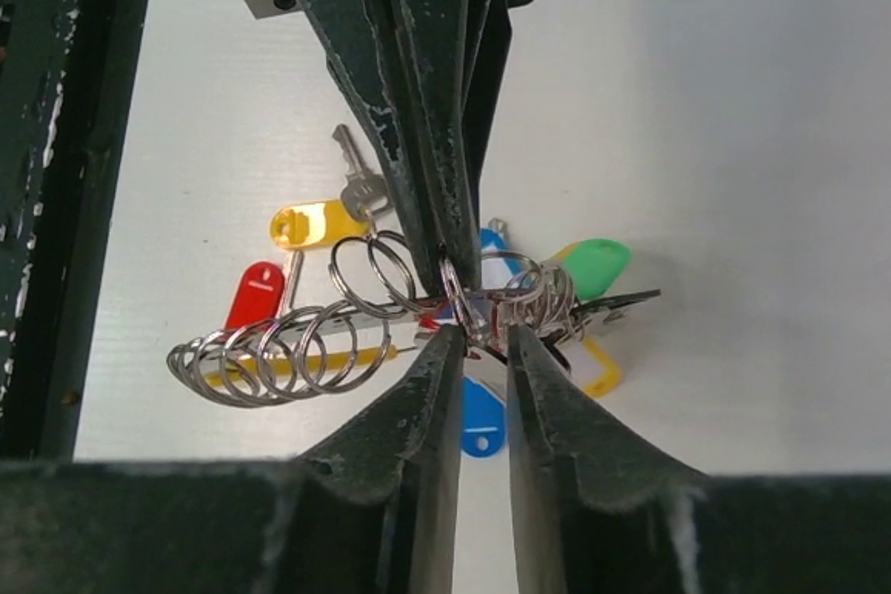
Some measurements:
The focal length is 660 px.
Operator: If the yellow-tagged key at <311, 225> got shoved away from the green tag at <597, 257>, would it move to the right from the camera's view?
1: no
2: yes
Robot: 1
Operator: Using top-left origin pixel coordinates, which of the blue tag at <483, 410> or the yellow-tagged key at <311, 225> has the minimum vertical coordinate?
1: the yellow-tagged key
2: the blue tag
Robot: 1
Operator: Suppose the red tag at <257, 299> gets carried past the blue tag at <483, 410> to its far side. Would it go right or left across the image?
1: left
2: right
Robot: 2
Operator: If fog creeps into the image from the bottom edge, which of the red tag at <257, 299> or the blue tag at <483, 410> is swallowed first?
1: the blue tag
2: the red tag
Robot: 1
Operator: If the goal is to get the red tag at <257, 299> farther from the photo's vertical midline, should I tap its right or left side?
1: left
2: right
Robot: 2
